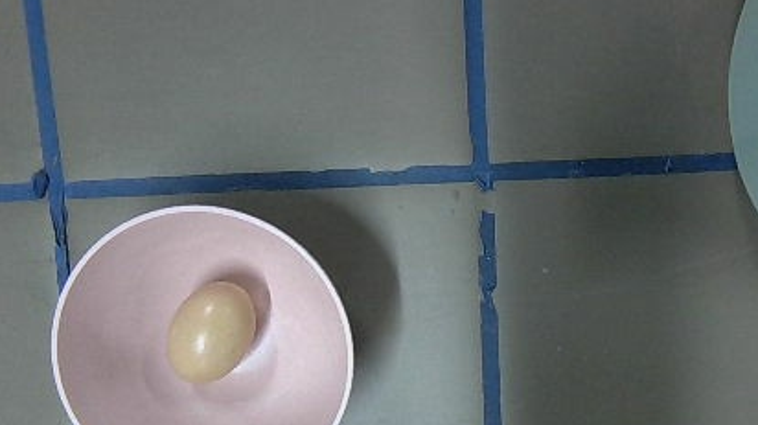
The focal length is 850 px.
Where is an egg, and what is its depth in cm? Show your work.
Position in the image: (214, 326)
Endpoints: (174, 368), (247, 296)
Size in the image = √((247 - 174)² + (368 - 296)²) = 103 px
Real size ≈ 5.4 cm
Distance = focal length × real size / size in the image = 850 × 5.4 / 103 = 44.6 cm
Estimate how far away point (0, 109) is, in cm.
46.8
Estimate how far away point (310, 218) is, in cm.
48.0
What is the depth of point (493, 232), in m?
0.481
